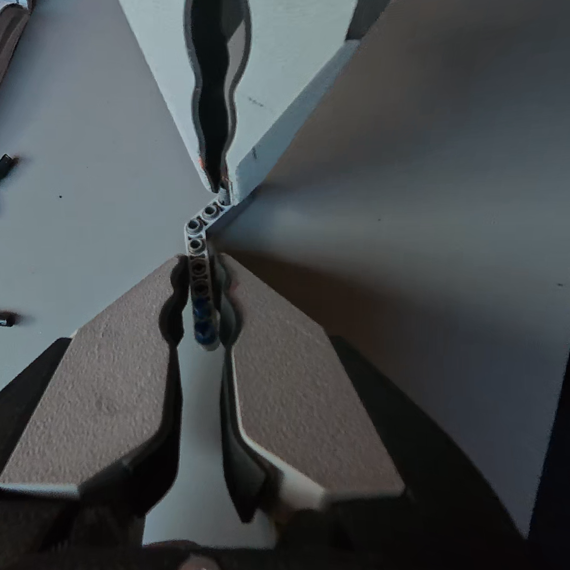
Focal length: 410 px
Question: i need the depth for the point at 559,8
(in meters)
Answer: Maybe 0.182 meters.

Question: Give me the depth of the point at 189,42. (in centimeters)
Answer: I'd say 9.9 centimeters.

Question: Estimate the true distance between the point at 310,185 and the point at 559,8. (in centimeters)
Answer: Just about 11.4 centimeters.

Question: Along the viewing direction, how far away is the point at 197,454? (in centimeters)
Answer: It's 13.8 centimeters away.

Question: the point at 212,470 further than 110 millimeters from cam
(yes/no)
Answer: Yes

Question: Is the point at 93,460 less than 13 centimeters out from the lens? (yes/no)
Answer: Yes

